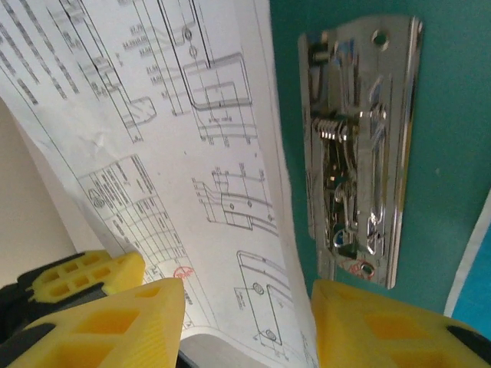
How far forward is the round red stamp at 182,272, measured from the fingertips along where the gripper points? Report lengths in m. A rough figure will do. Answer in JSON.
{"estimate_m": 0.10}
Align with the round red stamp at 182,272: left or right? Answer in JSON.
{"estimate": "left"}
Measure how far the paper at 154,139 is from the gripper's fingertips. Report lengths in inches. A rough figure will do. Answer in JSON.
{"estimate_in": 4}
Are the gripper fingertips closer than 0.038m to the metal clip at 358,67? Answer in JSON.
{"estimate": false}
